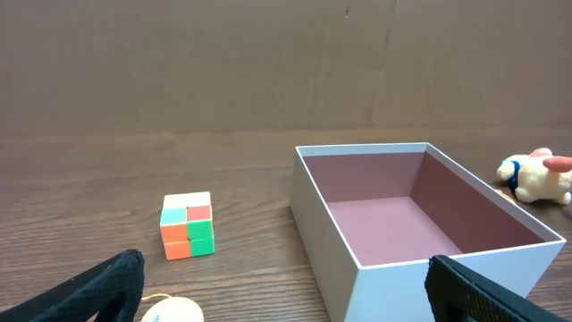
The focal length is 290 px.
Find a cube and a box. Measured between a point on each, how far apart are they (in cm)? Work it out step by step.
Cube: at (185, 224), depth ≈ 28.4 cm
Box: at (391, 207), depth ≈ 41.5 cm
Offset in the image plane ≈ 25.0 cm
Depth offset = 41.5 - 28.4 = 13.1 cm
Distance = √(offset in the image plane² + depth offset²) = √(25.0² + 13.1²) = 28.2 cm
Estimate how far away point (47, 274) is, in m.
0.280
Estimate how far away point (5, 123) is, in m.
0.511
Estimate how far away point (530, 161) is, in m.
0.453
